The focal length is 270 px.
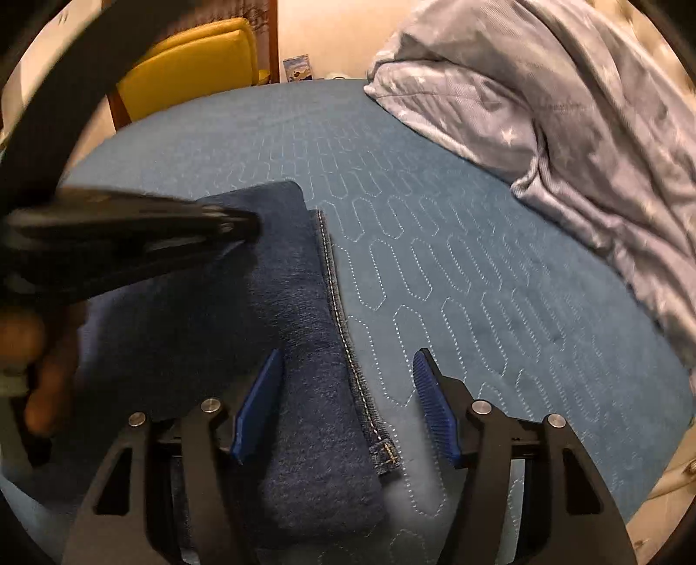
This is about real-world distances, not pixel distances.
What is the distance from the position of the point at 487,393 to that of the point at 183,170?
1.579 feet

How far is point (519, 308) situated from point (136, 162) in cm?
73.5

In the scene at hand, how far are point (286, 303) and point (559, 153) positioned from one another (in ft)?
1.189

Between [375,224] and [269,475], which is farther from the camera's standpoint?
[375,224]

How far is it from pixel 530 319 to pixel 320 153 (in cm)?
33.7

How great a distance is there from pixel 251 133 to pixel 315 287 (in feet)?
1.534

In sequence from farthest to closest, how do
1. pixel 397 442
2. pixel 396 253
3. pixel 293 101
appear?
pixel 293 101 > pixel 396 253 > pixel 397 442

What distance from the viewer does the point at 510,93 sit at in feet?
0.841

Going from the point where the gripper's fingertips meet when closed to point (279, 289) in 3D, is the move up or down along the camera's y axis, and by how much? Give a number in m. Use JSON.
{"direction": "up", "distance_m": 0.036}

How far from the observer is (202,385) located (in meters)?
0.105

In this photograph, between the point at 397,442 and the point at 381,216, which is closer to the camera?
the point at 397,442

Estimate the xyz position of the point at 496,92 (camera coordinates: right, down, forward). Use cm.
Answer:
(21.6, -28.9, 27.4)

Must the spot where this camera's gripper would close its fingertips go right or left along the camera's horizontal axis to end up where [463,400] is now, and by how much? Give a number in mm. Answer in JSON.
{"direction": "right", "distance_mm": 36}

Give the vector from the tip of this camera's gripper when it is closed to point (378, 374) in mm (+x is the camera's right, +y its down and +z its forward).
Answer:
(15, 15, 22)

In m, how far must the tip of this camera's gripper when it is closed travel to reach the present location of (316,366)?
0.022

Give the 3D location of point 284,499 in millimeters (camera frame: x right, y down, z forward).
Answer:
(-25, 80, 76)

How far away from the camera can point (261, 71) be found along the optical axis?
1.285 m

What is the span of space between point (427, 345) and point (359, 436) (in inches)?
3.41

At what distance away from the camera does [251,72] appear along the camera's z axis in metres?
1.094

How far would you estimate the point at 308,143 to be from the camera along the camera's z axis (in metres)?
0.385

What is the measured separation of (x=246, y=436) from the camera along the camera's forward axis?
69 millimetres

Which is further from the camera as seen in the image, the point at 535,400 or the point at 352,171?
the point at 352,171

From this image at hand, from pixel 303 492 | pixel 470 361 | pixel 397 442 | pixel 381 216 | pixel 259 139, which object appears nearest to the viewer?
pixel 303 492

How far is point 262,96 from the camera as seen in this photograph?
2.567ft

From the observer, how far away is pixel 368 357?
0.158 m

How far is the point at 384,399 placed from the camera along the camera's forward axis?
0.142 metres

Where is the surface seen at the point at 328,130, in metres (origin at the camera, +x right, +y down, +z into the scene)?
(-0.041, -0.291, 0.433)
